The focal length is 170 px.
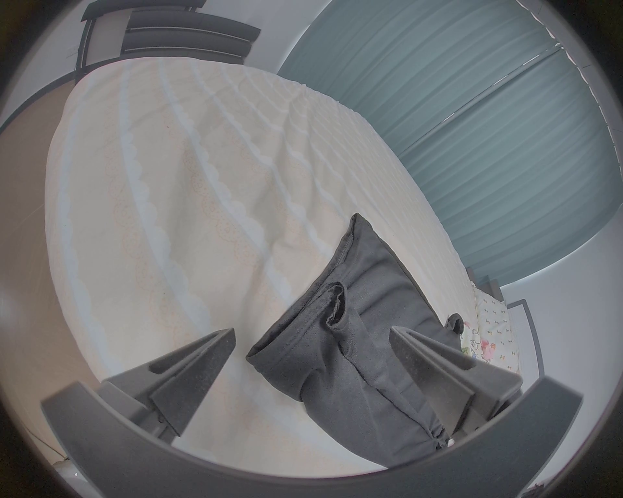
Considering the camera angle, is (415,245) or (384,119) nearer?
(415,245)

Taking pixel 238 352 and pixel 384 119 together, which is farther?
pixel 384 119

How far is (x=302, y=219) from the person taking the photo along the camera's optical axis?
20.6cm

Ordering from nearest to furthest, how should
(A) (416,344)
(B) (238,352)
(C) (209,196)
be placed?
(A) (416,344), (B) (238,352), (C) (209,196)

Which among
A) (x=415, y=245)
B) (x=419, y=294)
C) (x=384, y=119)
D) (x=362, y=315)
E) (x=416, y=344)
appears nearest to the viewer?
(x=416, y=344)

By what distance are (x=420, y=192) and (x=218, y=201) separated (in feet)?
4.004

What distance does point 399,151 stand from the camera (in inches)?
49.29

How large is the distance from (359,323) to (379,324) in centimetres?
4.8

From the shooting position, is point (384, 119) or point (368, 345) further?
point (384, 119)

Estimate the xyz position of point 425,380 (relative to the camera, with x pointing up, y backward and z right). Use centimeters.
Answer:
(-5.7, -5.2, 5.0)

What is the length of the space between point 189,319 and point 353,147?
57.2 cm

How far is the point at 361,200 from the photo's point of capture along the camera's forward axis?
33.0 centimetres

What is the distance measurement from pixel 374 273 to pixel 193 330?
0.229 meters

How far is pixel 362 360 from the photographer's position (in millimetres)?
161

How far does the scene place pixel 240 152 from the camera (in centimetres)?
18.9

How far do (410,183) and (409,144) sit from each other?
678 mm

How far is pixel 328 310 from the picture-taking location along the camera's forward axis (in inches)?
6.44

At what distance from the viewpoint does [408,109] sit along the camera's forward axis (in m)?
1.027

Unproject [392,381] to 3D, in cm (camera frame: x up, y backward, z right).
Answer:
(-18.2, -17.9, 11.2)

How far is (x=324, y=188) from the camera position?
0.871ft

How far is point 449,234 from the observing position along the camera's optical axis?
4.316 feet

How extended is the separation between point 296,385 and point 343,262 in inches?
5.72

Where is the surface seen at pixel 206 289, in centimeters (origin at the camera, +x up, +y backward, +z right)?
(-3.0, -11.3, -7.9)
